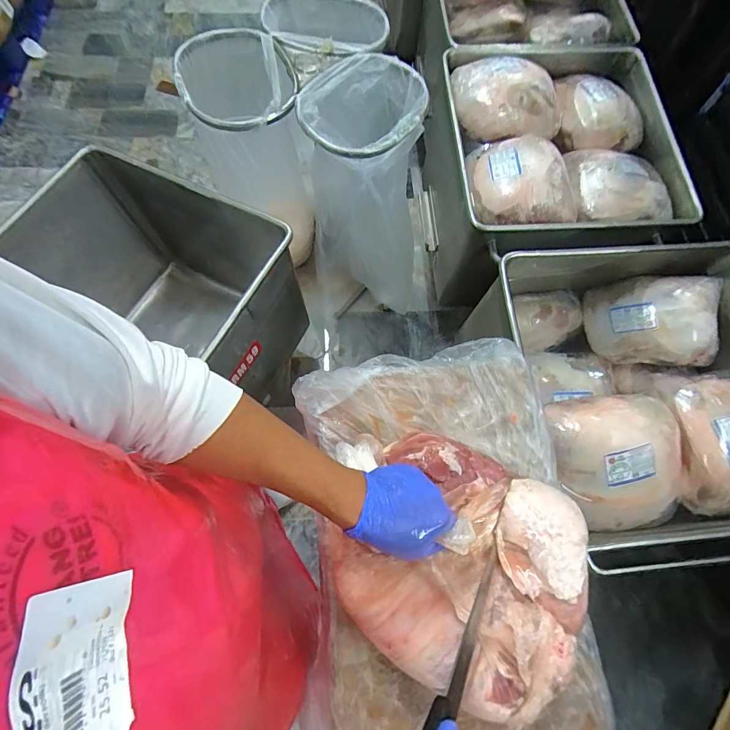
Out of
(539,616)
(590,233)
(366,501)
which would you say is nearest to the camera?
(366,501)

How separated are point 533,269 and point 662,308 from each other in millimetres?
329

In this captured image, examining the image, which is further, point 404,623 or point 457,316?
point 457,316

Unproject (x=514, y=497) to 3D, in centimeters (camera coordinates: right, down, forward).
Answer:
(19.2, 17.0, 49.0)

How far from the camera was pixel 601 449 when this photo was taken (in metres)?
0.793

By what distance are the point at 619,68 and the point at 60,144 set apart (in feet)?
8.002

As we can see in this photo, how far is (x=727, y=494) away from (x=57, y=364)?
1.165 metres

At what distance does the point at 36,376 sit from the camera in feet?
0.720

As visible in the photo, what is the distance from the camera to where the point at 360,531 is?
1.261ft

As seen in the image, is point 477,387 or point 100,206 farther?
point 100,206

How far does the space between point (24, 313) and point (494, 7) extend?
153.6cm

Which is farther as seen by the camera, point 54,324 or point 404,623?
point 404,623

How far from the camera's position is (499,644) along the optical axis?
436mm

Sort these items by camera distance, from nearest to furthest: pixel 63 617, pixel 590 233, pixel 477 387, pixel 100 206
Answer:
pixel 63 617 < pixel 477 387 < pixel 590 233 < pixel 100 206

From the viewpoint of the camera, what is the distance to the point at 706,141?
103.3cm

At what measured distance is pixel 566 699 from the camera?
55.4 cm

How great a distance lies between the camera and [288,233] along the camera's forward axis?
36.05 inches

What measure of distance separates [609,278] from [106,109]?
8.196 feet

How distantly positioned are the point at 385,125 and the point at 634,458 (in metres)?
1.011

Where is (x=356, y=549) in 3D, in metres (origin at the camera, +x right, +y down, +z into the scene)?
(-0.010, 0.224, 0.466)

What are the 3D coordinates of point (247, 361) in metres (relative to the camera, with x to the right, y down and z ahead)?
(-0.310, -0.010, 1.005)

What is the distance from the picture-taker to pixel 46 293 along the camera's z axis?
0.260 m

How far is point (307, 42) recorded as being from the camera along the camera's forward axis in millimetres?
959
